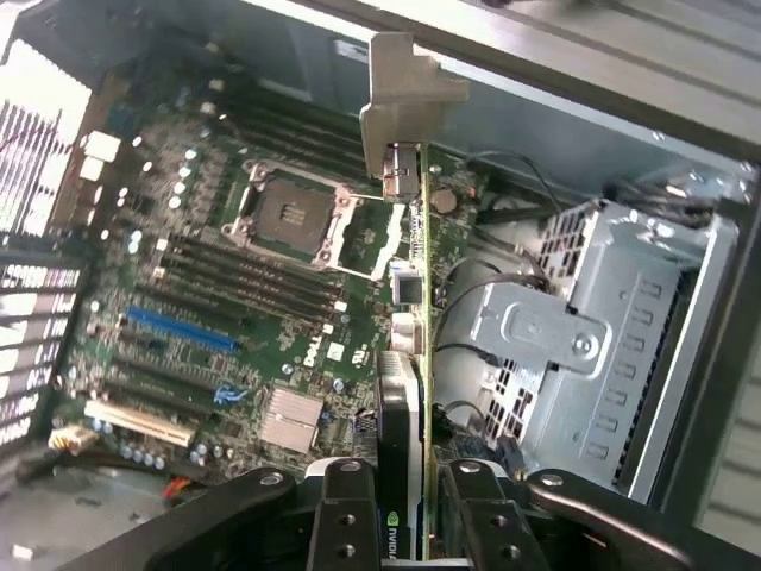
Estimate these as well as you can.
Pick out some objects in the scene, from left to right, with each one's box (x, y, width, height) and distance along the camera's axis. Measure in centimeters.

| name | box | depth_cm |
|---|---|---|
| green computer motherboard | [55, 58, 421, 419] | 38.2 |
| black cable | [432, 274, 115, 73] | 32.8 |
| black cable | [472, 227, 74, 51] | 40.4 |
| black cable | [603, 178, 114, 50] | 28.1 |

